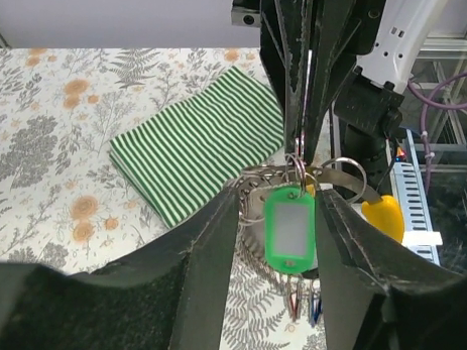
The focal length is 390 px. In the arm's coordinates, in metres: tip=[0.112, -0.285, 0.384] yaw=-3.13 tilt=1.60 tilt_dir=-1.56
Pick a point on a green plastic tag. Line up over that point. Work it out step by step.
Green plastic tag: pixel (288, 212)
Spot straight below the gripper: (275, 218)
Gap right in the image ≈ 0.006 m
Gap up in the image ≈ 0.002 m
Image right, in the arm's axes = (cos(yaw), sin(yaw)) = (cos(-3.13), sin(-3.13)) = (-1.000, -0.012)
Image up, in the arm's axes = (-sin(yaw), cos(yaw)) = (0.012, -1.000)
Move = gap right * image right + gap up * image up = 0.006 * (-1.000, -0.012) + 0.002 * (0.012, -1.000) = (-0.006, -0.002) m
Goal = tip + move = (0.112, -0.285) + (-0.006, -0.002) = (0.106, -0.287) m
Distance to move = sqrt((-0.006)^2 + (-0.002)^2) = 0.006 m
Lined up before the move (within 0.02 m)? 0.006 < 0.02, so yes
